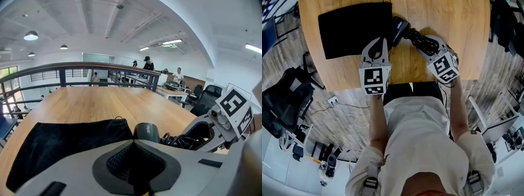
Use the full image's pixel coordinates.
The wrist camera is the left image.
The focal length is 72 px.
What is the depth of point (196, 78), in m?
3.00
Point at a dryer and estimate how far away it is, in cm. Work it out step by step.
Location: (147, 130)
Edges: (134, 129), (158, 133)
Size in the image = √((158 - 134)² + (133 - 129)²) = 24 px
True size ≈ 5.1 cm
Distance = focal length × true size / size in the image = 72 × 5.1 / 24 = 15.3 cm
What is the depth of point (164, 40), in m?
3.09
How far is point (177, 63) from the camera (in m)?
3.78
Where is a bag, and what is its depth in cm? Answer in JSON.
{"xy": [68, 141], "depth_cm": 15.4}
